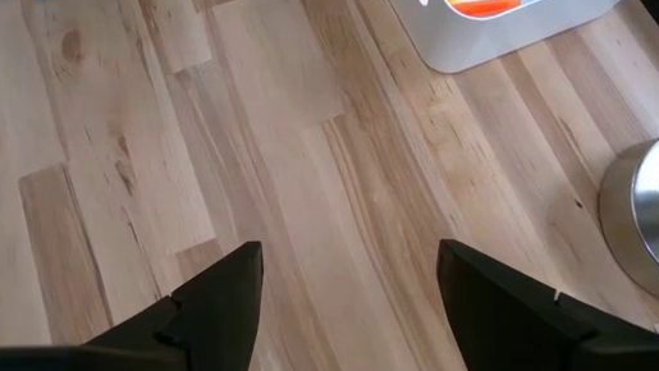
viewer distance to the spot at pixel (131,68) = 34.0 centimetres
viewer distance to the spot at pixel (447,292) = 10.0 centimetres
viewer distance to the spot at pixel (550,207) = 31.5 centimetres
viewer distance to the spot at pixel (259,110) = 33.1 centimetres
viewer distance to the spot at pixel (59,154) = 31.8 centimetres
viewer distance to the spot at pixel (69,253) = 29.7 centimetres
